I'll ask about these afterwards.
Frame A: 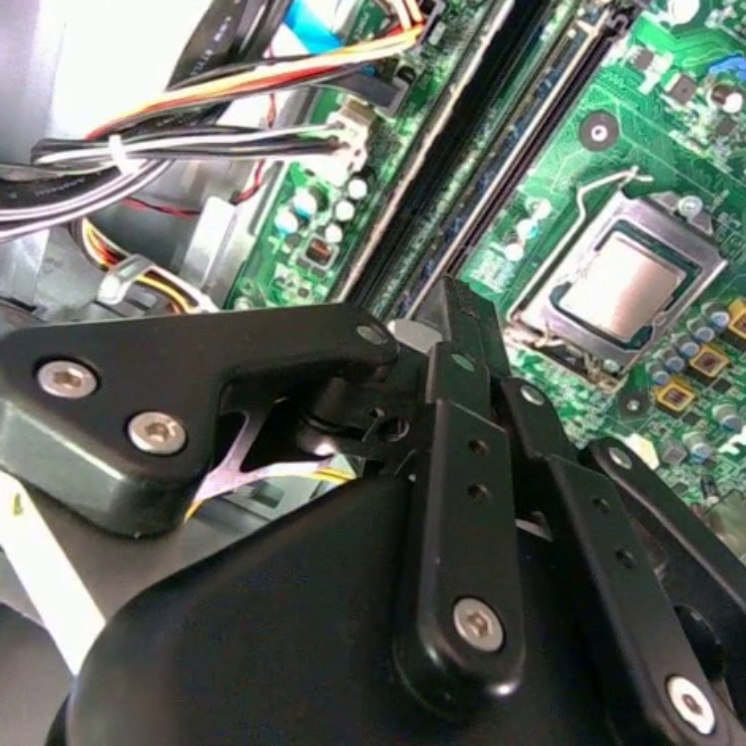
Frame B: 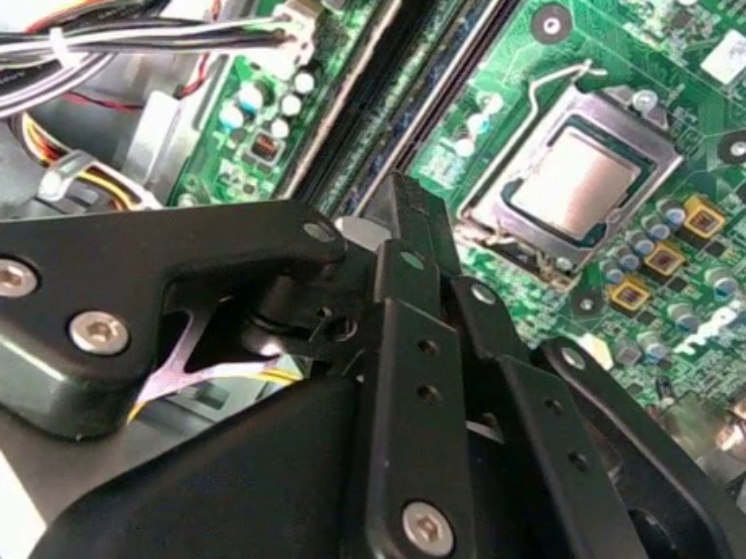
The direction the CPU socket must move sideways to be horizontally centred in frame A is left.
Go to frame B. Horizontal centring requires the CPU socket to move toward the left.
